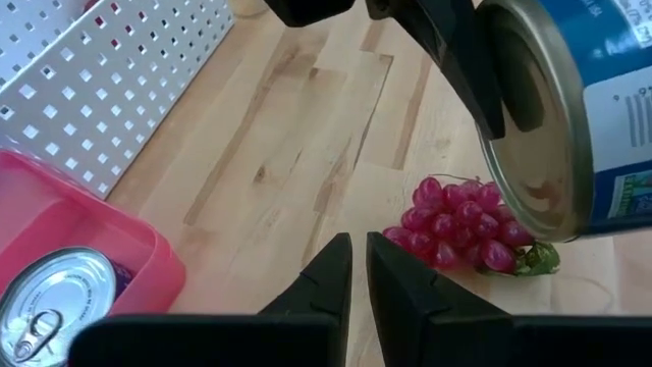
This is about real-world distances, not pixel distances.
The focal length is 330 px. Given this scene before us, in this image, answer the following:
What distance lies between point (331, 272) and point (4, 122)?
10.48 inches

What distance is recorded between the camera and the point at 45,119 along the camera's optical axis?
0.788 ft

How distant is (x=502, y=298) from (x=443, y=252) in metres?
0.067

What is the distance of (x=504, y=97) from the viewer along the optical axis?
0.110 m

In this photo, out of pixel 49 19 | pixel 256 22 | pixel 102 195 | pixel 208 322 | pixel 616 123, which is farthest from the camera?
pixel 256 22

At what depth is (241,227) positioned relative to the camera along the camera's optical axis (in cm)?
29.0

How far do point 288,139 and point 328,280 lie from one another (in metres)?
0.276

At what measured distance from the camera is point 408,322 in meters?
0.067

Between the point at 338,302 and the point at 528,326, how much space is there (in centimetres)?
3.4

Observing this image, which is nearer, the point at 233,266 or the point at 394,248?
the point at 394,248

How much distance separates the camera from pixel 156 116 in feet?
1.125

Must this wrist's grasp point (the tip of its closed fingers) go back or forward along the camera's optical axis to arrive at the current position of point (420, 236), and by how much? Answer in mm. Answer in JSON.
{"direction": "forward", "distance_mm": 122}

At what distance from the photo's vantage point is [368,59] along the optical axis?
0.389 meters

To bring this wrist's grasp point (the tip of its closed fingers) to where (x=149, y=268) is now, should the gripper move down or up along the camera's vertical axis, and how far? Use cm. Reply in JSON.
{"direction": "down", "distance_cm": 3.3}

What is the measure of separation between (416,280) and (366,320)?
19.2cm

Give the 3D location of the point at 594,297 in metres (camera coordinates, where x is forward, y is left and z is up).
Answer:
(0.245, -0.199, -0.083)

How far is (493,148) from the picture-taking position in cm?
12.4

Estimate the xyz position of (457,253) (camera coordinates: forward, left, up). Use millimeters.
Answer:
(243, -95, -49)

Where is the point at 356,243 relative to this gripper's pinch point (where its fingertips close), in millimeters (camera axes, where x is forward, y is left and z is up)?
(168, -13, -28)

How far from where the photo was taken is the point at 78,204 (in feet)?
0.970

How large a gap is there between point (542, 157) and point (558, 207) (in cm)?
1.5

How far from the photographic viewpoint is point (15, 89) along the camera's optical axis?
0.219 metres

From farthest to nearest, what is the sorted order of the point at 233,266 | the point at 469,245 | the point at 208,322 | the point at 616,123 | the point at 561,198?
the point at 233,266 > the point at 469,245 > the point at 561,198 > the point at 616,123 > the point at 208,322

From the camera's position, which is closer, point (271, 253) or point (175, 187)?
point (271, 253)

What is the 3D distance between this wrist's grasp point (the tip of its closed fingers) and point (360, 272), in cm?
16.3

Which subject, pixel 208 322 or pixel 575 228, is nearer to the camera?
pixel 208 322

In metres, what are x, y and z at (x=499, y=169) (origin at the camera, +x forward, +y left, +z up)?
(0.123, -0.064, 0.006)
